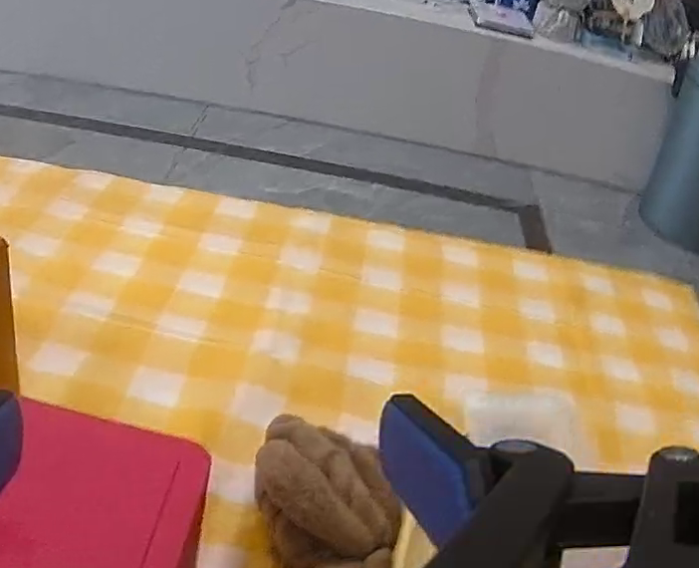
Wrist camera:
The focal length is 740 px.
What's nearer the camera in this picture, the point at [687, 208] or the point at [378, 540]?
The point at [378, 540].
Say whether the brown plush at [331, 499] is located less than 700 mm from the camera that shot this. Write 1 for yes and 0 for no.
1
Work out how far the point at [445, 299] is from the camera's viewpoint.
530 mm.
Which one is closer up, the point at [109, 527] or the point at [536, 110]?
The point at [109, 527].
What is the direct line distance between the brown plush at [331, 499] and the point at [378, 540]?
25 mm.
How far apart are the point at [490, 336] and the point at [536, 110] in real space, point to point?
1236 mm.
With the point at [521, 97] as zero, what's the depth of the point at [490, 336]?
-1102 mm.
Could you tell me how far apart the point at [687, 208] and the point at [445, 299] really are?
1206 mm.
